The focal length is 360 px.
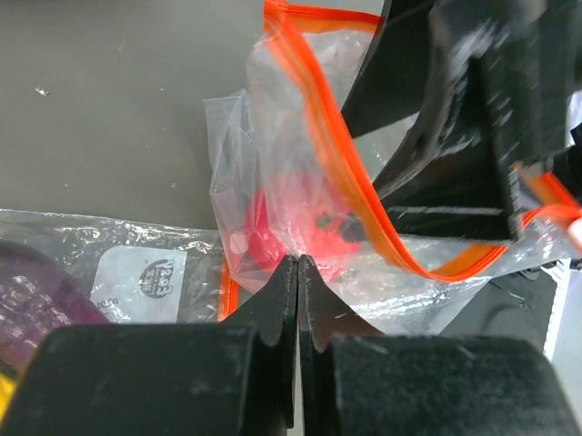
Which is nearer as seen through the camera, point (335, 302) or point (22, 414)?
point (22, 414)

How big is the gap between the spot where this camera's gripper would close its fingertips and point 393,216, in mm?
49

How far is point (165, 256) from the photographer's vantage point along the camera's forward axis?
237 millimetres

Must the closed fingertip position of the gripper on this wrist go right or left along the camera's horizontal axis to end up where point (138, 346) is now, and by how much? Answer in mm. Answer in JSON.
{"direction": "left", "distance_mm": 16}

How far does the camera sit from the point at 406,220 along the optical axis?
0.16 meters

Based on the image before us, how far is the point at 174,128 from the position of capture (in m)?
0.27

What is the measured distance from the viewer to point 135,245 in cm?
23.2

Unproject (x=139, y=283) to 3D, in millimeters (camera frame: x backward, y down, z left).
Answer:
(-226, 42, 100)

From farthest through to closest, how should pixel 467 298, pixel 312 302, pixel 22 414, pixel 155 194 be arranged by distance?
1. pixel 467 298
2. pixel 155 194
3. pixel 312 302
4. pixel 22 414

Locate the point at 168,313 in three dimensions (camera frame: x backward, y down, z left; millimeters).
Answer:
(-227, 61, 82)

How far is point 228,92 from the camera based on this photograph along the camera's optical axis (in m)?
0.30

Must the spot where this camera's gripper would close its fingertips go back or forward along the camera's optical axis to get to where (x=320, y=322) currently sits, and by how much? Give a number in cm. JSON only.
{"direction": "back", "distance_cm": 6.9}

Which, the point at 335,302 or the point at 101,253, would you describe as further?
the point at 101,253

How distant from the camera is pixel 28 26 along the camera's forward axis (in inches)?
9.76

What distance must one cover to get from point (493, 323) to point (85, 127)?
0.37 meters

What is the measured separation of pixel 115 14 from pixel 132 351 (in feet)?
1.06

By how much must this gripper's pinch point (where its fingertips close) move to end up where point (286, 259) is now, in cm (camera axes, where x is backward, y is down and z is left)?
(1.0, -0.3, 0.4)

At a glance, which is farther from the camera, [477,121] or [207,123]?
[207,123]

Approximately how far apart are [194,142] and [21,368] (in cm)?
17.4

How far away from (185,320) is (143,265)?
0.04 meters

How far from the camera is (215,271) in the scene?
246 millimetres

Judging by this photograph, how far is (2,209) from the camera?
0.21 metres

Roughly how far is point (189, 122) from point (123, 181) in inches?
2.71

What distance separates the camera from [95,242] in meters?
0.22

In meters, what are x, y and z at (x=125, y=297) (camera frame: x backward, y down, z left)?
(-0.221, 0.049, 0.106)

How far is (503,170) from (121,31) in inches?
11.40

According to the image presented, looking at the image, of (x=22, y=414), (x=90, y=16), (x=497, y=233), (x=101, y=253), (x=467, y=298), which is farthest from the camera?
(x=467, y=298)
